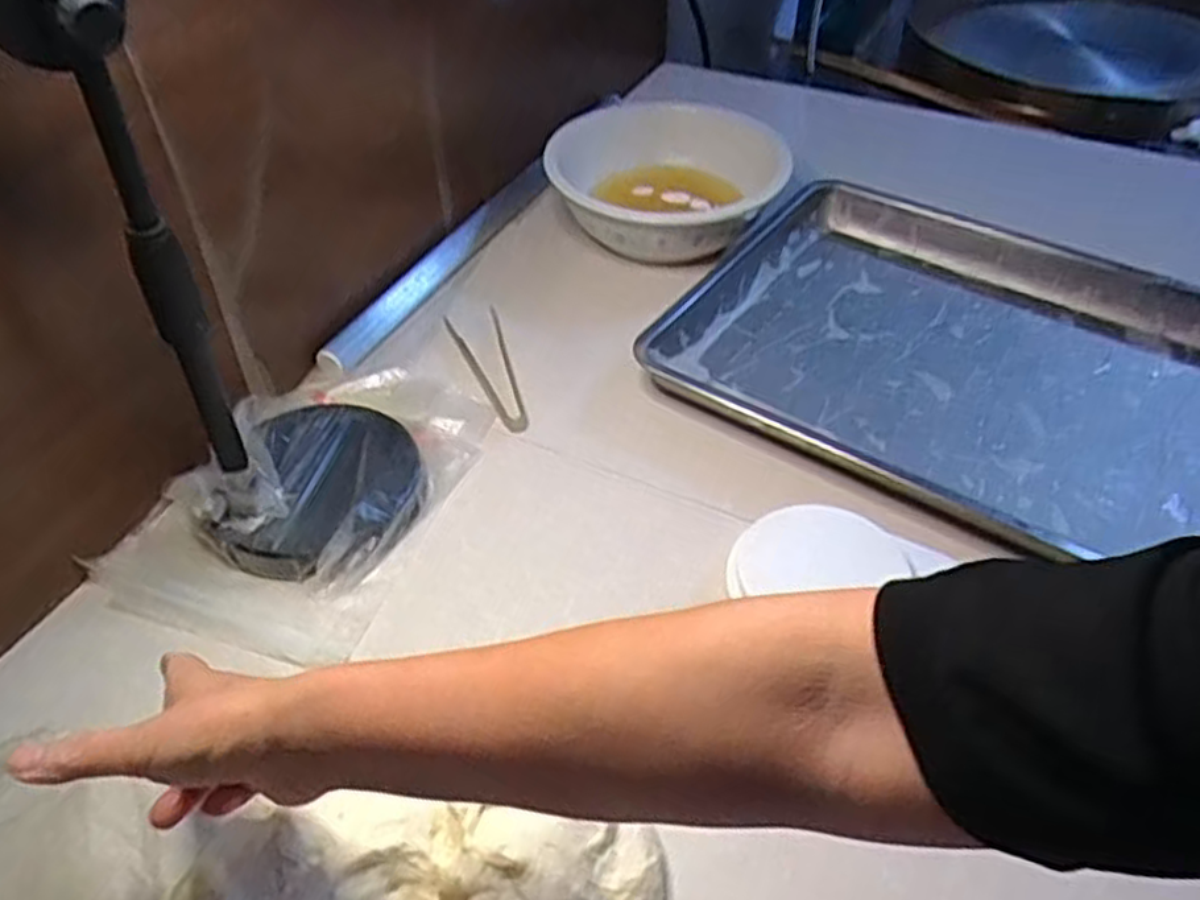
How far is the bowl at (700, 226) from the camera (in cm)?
97.7
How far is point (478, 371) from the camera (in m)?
0.835
